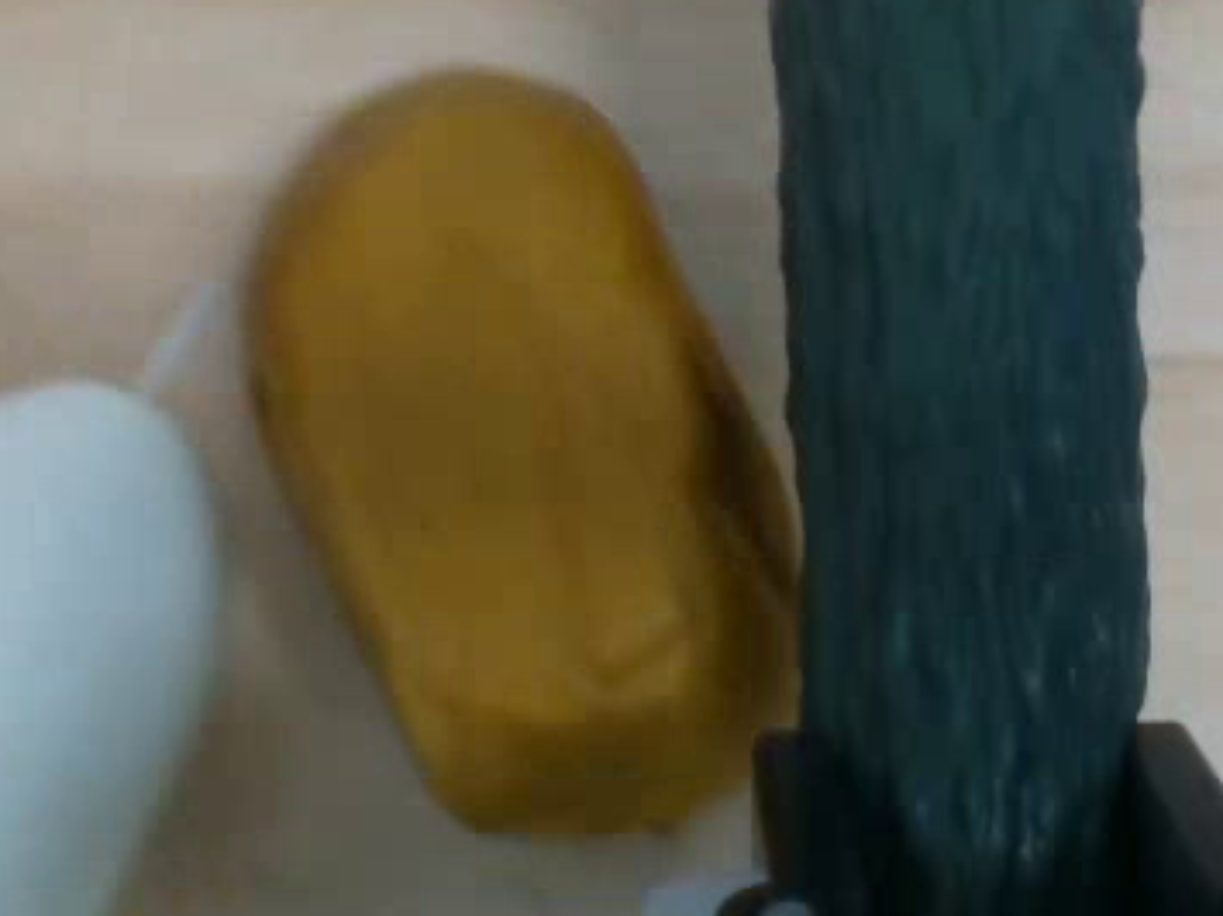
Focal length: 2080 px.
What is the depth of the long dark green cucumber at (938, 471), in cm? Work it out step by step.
Actual span ≈ 3.1 cm
Endpoints: (797, 471), (1142, 471)
Span in the image = 1142 - 797 = 345 px
Depth = focal length × actual span / span in the image = 2080 × 3.1 / 345 = 18.7 cm
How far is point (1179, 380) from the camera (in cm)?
28.0
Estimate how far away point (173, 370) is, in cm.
27.9
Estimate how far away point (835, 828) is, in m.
0.17
